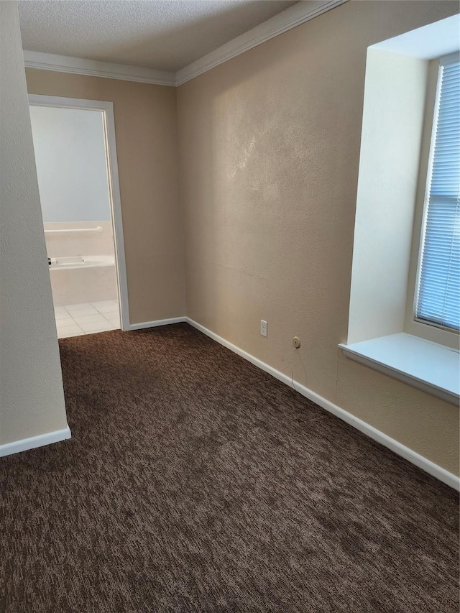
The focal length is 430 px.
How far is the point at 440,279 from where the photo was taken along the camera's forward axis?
2.26 m

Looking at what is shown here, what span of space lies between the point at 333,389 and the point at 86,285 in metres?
3.77

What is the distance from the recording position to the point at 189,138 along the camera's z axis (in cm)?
383

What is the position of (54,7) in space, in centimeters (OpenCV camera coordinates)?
(-101, -171, 243)

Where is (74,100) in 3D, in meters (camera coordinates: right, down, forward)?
(-1.29, -1.71, 3.52)

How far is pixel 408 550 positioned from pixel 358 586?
271 millimetres

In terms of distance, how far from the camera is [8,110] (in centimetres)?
192

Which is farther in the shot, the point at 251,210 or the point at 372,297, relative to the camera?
the point at 251,210

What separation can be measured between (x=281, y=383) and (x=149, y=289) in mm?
1831

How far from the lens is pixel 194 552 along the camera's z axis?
1.58 meters

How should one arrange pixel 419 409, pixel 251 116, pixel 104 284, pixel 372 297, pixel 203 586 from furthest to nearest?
pixel 104 284, pixel 251 116, pixel 372 297, pixel 419 409, pixel 203 586

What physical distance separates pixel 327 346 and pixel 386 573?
126 centimetres

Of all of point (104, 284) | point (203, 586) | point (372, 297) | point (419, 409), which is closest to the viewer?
point (203, 586)

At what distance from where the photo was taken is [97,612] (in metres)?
1.36

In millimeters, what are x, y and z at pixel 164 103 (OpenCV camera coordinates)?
(-598, -1863, 3910)

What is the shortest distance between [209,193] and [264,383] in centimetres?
169

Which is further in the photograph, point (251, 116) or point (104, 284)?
point (104, 284)

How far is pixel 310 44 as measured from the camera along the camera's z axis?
2.36 meters

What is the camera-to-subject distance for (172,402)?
2.73 meters

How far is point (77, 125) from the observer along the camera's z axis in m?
5.52

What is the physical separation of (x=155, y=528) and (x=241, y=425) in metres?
0.86

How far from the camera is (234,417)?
8.34 feet

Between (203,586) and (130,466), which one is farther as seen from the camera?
(130,466)
